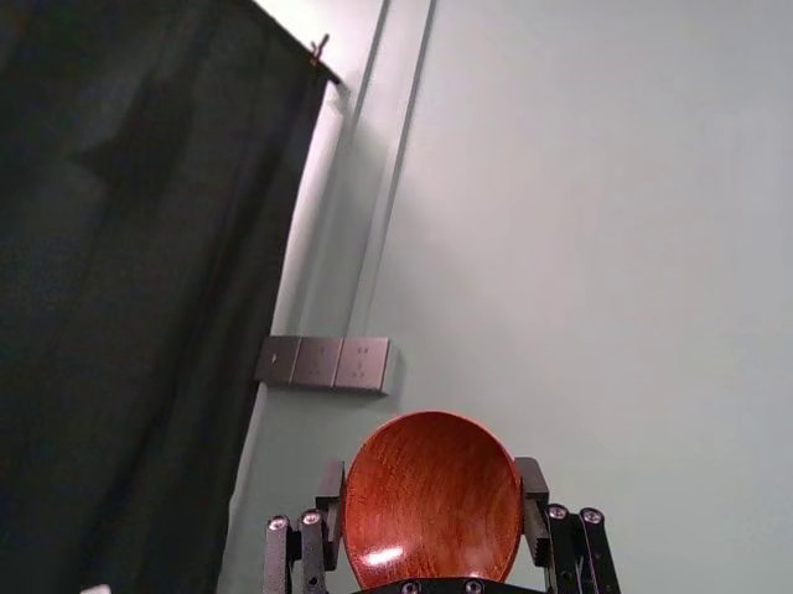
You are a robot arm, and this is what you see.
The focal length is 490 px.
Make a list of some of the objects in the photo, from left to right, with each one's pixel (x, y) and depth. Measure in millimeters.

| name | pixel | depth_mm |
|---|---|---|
| black curtain | [153, 152] | 821 |
| wall power socket | [352, 364] | 801 |

